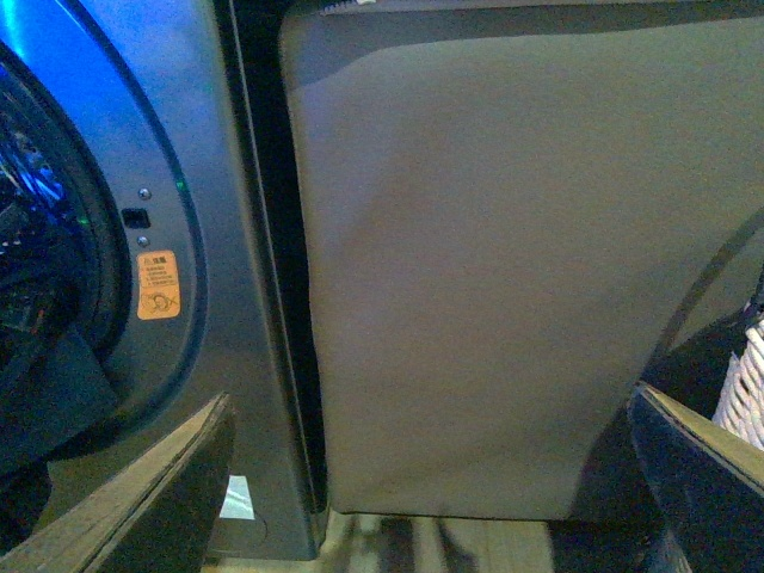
Q1. How much left-right adjustment before the fingers are lined up with the washing machine at x=156, y=179? Use a full sentence.
A1. Laterally, the washing machine at x=156, y=179 lies away from the gripper tips by 6.6 inches to the left.

Q2. Lateral shift needed to align the end effector with the woven basket at x=743, y=382? Use a full sentence.
A2. Relative to the jaws, the side-to-side position of the woven basket at x=743, y=382 is 7.8 inches to the right.

Q3. How much more must the gripper move forward for its fingers to be level with the woven basket at x=743, y=382? Use a full sentence.
A3. The axial distance from the jaws to the woven basket at x=743, y=382 is 5.2 inches.

